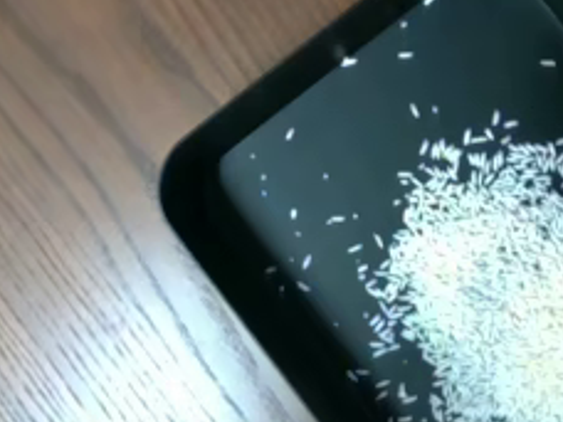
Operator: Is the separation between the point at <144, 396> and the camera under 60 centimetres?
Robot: Yes.
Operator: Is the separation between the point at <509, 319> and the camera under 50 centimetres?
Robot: Yes.
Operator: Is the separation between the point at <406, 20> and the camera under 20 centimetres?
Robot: No.
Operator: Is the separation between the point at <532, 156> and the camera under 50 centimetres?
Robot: Yes.
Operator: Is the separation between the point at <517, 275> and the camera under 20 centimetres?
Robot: No.
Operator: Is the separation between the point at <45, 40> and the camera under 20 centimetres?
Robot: No.
